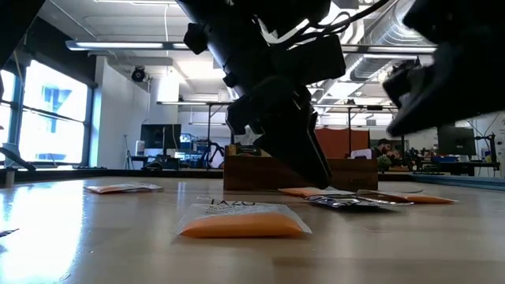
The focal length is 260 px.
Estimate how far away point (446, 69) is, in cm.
20.6
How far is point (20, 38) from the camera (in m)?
0.380
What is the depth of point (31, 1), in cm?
36.7
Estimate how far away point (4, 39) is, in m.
0.366
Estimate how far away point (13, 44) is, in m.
0.377
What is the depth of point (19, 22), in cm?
36.9
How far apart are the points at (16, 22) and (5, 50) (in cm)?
4.5
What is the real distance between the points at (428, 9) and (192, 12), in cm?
23.6
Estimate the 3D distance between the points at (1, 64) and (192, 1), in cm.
32.5
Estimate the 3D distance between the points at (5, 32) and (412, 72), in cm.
52.3
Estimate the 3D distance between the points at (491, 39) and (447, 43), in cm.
4.0
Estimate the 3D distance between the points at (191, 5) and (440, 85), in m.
0.253
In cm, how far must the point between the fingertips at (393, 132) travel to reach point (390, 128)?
0.5
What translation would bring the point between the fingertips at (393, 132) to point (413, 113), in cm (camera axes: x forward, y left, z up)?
-0.8, -1.2, 1.5
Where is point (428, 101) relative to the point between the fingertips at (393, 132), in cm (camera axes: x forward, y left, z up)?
-1.1, -2.2, 2.5
